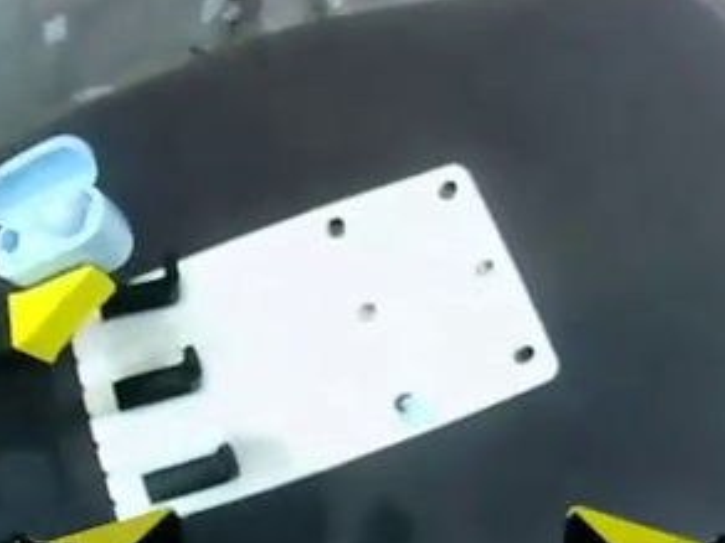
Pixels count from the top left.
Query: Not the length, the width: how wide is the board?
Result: Approx. 6.2 inches
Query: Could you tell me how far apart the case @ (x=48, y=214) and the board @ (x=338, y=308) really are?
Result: Approx. 7.7 inches
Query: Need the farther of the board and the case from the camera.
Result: The board
